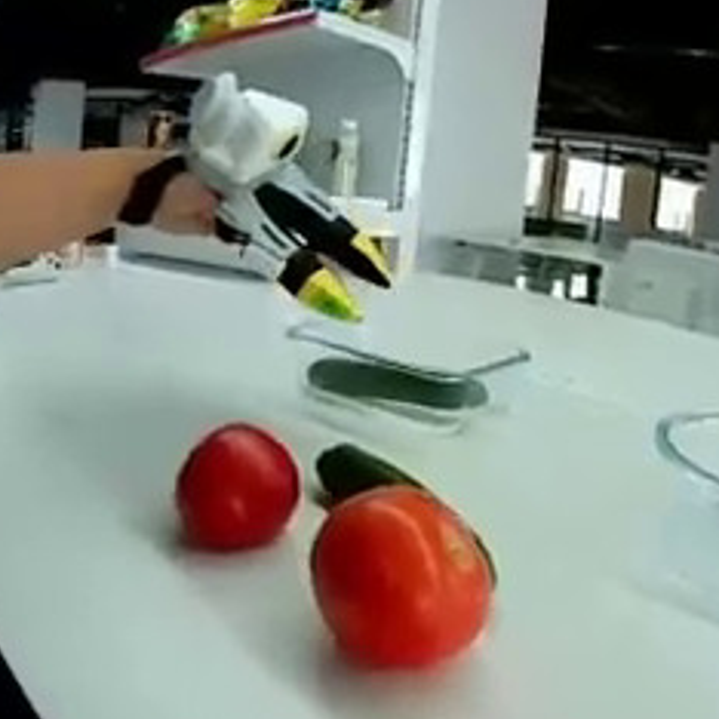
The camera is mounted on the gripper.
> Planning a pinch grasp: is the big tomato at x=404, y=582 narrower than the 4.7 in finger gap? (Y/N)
Y
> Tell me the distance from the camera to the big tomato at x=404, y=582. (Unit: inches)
9.5 in
